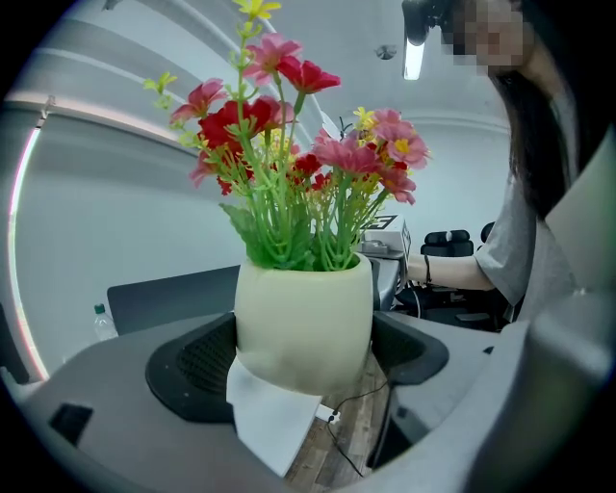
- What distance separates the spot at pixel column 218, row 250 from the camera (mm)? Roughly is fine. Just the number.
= 934
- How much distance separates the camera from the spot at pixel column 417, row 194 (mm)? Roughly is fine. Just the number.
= 1673
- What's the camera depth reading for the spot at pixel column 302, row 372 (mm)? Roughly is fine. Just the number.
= 68
